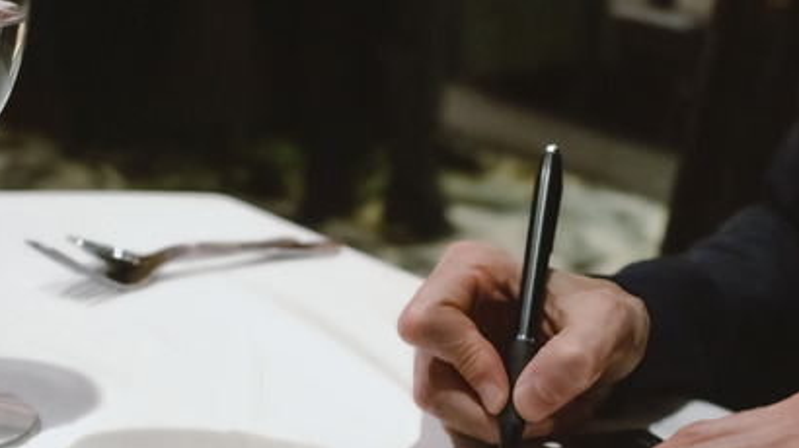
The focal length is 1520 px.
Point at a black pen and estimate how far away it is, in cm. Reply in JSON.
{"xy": [531, 297], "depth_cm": 63.9}
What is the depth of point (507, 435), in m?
0.596
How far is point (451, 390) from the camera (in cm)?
62.0
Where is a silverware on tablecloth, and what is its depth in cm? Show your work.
Location: (152, 260)
Opposite edges: (36, 248), (340, 244)
Size in the image = √((340 - 36)² + (248 - 244)²) = 304 px
Actual size ≈ 15.3 cm
Depth = focal length × actual size / size in the image = 1520 × 15.3 / 304 = 76.5 cm
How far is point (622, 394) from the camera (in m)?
0.693
